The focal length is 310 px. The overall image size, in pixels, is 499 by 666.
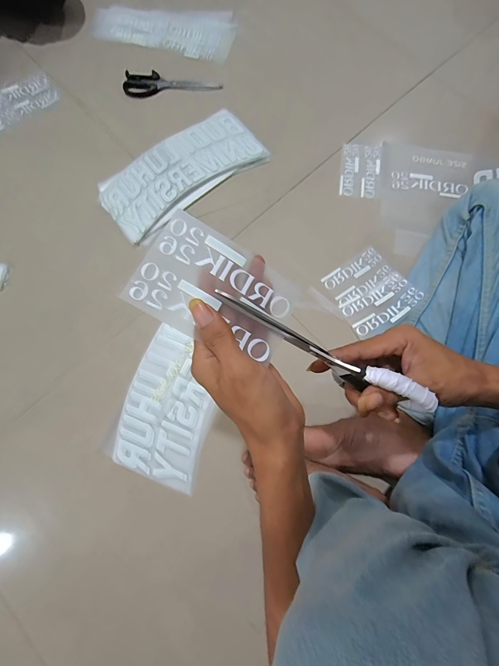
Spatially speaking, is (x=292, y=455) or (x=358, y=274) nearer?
(x=292, y=455)

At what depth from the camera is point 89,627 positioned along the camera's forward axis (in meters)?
0.43

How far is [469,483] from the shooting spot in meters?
0.29

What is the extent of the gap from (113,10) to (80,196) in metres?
0.49

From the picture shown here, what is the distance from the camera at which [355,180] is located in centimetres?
60.8

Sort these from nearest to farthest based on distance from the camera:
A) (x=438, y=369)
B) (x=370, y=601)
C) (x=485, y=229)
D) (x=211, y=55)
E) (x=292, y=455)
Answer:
(x=370, y=601) < (x=292, y=455) < (x=438, y=369) < (x=485, y=229) < (x=211, y=55)

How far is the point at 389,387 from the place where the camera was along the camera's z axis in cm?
23.8

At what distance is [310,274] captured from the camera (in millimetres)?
560

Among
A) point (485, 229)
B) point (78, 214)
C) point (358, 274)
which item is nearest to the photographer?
point (485, 229)

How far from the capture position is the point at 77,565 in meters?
0.46

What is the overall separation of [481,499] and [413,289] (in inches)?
13.14

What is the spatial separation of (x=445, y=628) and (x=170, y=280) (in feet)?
0.73

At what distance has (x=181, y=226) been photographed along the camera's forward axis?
0.24 metres

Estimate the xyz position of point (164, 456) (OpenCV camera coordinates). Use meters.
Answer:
(-0.132, 0.193, 0.484)

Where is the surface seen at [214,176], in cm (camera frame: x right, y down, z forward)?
(-6.7, -29.9, 59.4)

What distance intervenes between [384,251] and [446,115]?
0.38m

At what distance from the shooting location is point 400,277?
53.7cm

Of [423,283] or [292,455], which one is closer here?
[292,455]

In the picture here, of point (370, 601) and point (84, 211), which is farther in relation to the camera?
point (84, 211)

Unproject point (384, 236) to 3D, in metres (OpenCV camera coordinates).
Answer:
(0.256, -0.183, 0.587)

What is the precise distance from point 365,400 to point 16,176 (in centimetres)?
79.6

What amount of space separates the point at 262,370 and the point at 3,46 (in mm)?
1039

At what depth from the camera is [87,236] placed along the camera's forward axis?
608 mm
